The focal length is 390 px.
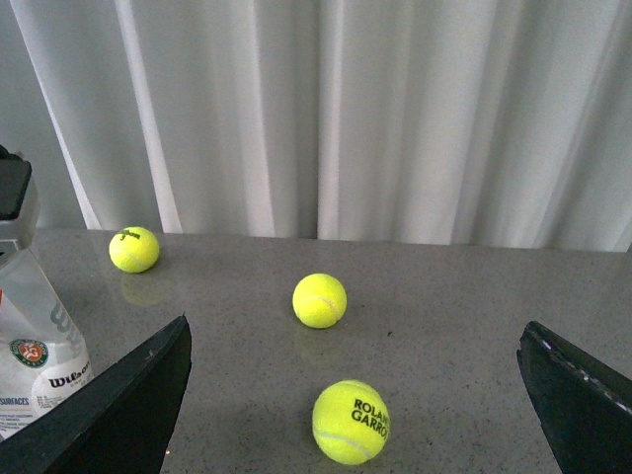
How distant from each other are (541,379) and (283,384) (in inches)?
14.40

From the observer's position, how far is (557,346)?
0.086 m

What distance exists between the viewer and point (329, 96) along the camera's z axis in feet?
1.859

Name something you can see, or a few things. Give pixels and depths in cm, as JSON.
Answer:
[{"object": "white curtain", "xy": [395, 110], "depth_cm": 59.4}]

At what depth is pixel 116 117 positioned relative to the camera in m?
0.627

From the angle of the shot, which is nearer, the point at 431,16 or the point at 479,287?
the point at 431,16

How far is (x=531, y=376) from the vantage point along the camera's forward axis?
0.309 ft

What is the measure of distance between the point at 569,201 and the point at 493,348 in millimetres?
351

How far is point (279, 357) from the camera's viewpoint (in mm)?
457

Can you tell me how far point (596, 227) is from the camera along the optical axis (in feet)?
2.203

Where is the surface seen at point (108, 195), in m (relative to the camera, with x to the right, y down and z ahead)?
(-0.366, -0.082, 0.686)

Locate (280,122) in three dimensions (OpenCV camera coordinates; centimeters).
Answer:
(-5.4, -18.0, 59.3)

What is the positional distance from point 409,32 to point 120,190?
1.767ft

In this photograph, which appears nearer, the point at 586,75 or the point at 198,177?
the point at 586,75

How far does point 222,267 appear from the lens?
2.023ft

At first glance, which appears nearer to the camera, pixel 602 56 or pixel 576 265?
pixel 602 56

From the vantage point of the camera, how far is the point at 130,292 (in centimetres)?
56.0

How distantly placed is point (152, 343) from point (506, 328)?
1.679ft
